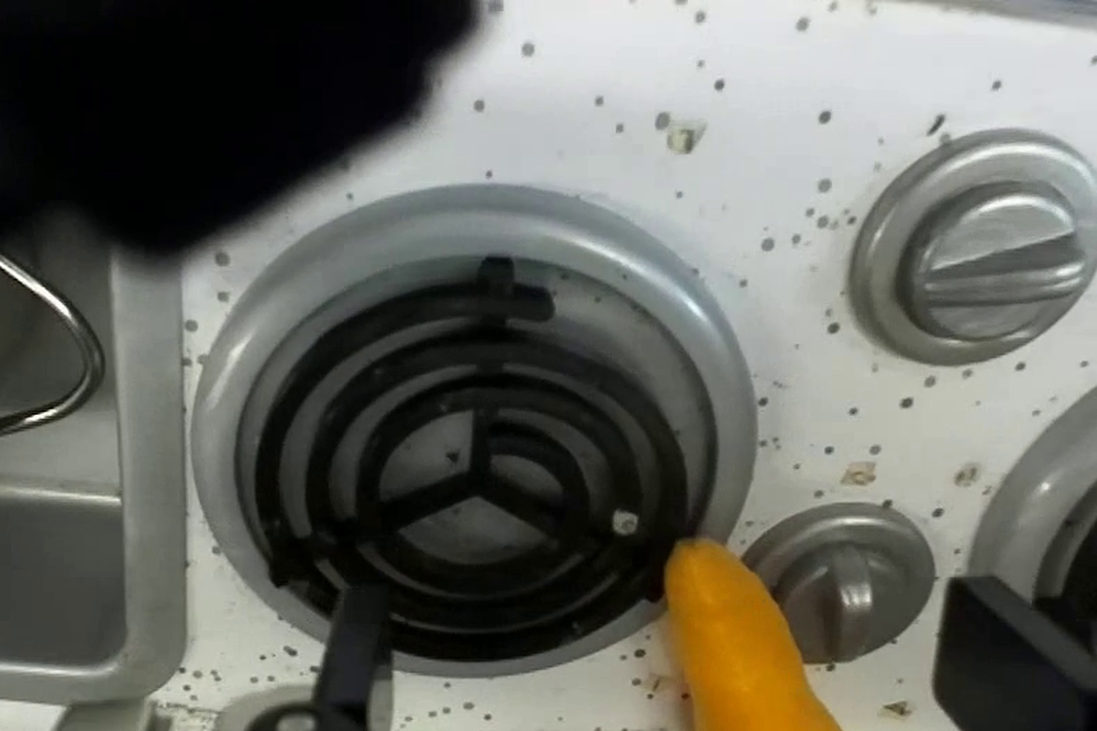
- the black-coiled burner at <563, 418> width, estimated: 98 mm
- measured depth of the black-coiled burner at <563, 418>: 225 mm
